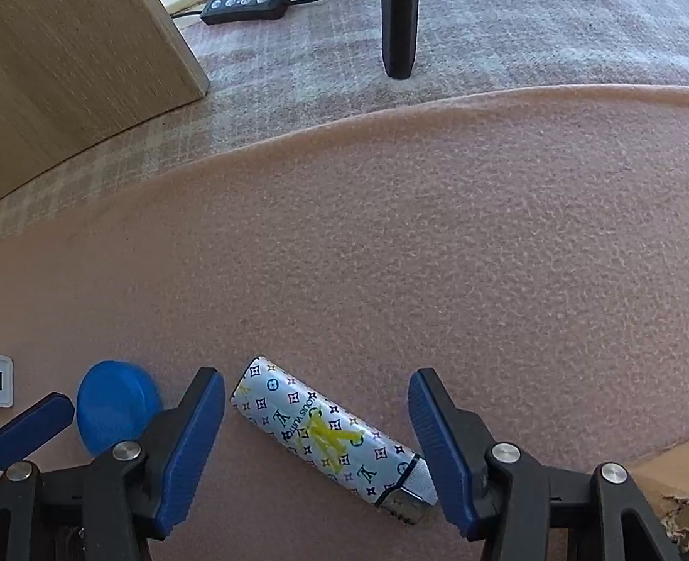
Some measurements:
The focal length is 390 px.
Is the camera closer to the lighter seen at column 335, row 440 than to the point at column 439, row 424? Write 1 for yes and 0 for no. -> 0
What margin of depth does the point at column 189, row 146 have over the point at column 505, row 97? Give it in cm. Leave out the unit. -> 4.0
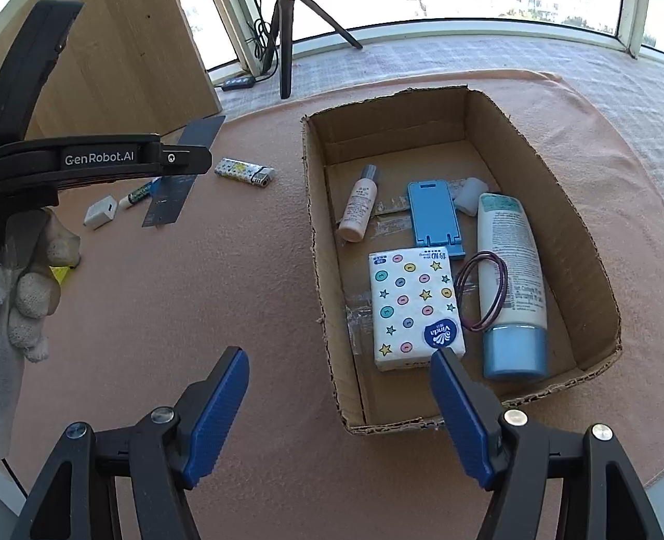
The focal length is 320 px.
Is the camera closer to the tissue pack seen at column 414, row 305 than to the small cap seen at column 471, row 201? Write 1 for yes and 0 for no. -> 1
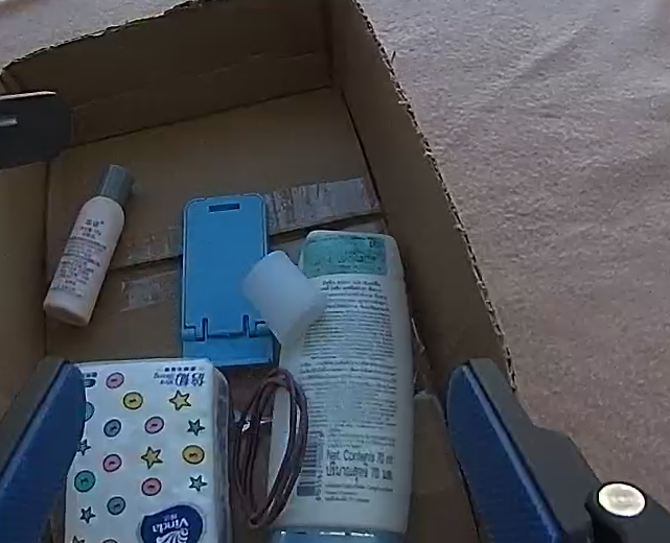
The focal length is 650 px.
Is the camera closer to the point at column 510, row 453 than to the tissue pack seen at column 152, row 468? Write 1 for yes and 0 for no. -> 1
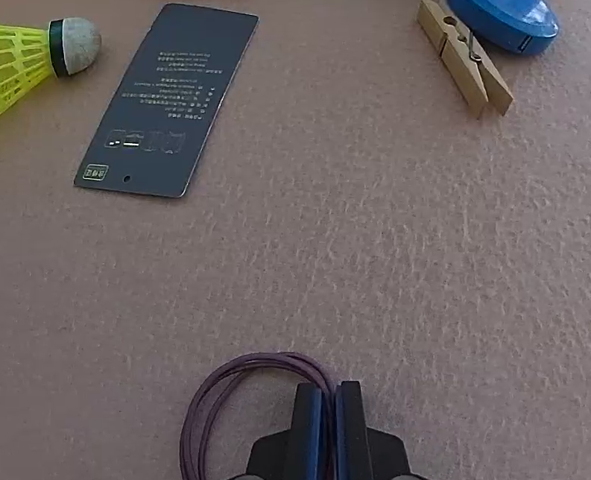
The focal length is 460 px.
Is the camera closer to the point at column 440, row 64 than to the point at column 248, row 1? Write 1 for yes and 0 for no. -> 1
